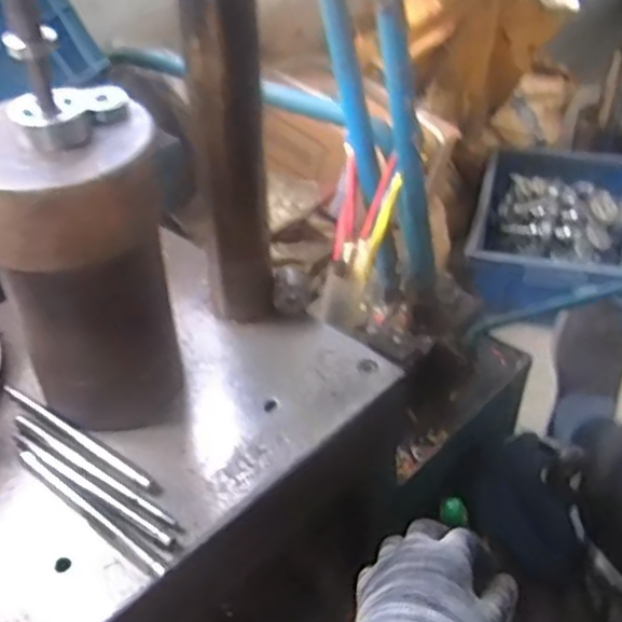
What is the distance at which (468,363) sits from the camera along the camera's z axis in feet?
3.034

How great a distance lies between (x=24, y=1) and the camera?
501mm

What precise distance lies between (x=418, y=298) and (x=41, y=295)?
0.435 metres

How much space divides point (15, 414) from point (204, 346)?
189 millimetres

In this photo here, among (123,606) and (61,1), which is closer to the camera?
(123,606)

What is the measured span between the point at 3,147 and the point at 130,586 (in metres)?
0.332

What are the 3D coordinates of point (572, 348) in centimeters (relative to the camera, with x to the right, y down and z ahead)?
(36.9, 5.6, 112.5)

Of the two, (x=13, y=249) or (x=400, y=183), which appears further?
(x=400, y=183)

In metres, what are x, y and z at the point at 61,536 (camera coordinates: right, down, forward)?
(-0.197, 0.179, 0.594)

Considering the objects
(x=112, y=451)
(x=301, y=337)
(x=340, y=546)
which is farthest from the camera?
(x=340, y=546)

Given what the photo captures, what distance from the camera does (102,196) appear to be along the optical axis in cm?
52.7

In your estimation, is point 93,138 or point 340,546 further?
point 340,546

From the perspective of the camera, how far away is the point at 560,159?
163.5 centimetres

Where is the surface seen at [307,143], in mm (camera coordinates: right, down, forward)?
(-8, -270, 1293)

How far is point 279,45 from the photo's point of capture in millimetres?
1401

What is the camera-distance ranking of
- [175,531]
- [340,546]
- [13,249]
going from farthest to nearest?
[340,546], [175,531], [13,249]

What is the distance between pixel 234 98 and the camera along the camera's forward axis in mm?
652

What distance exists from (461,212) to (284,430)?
3.391 ft

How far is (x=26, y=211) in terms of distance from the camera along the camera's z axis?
513 mm

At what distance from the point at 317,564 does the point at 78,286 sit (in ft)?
1.535

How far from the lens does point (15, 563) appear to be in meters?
0.576

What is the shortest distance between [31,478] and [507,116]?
1.295 metres

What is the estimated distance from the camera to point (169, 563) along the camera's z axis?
0.568 metres
